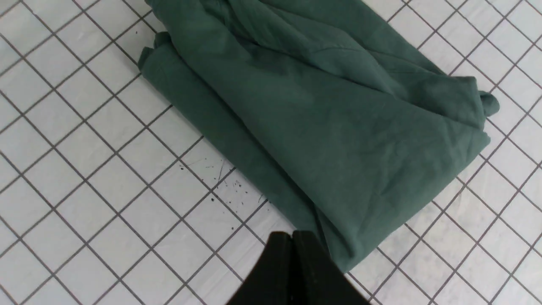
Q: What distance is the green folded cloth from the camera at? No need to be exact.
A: 39cm.
